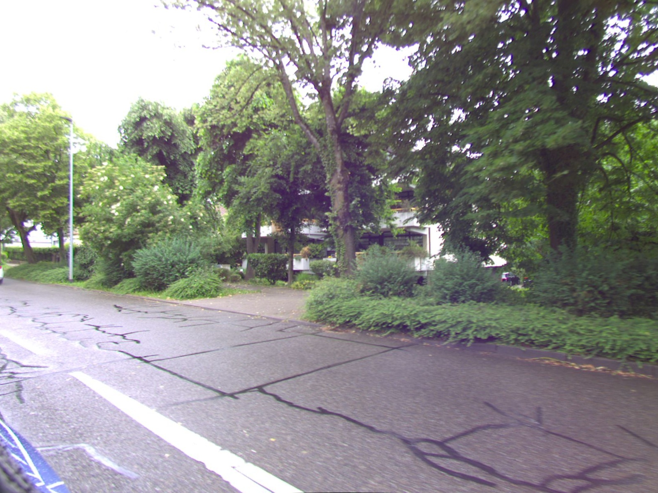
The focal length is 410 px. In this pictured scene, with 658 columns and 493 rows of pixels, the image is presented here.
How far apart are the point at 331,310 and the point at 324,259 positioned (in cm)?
2461

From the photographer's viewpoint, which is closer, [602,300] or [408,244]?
[602,300]

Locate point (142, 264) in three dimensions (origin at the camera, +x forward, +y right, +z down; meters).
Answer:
(16.32, -7.23, 0.70)

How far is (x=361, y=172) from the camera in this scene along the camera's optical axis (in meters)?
17.7

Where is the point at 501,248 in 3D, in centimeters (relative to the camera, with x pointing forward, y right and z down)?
(1760, 756, 9)

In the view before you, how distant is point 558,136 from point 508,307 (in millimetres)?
3177

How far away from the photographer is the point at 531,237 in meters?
17.3

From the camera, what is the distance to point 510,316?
268 inches

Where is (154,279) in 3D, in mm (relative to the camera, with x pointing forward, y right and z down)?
(16258, -6765, 1260)

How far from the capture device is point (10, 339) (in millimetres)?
7379

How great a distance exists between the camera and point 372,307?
8.37 metres

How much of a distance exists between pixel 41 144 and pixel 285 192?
637 inches

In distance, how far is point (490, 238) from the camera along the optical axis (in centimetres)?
1693

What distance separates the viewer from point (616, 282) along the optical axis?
6451 mm

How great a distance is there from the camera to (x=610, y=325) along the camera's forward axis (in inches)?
236

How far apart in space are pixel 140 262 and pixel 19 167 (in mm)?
16799

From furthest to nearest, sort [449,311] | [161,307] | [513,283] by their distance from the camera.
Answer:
[161,307] > [513,283] > [449,311]

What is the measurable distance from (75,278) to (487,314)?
23.8 m

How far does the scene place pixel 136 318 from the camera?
10441 mm

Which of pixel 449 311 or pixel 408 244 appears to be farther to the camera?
pixel 408 244

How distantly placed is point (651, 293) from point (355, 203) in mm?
6605

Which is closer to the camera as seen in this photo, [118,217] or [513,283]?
[513,283]

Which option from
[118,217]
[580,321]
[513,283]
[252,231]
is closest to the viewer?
[580,321]
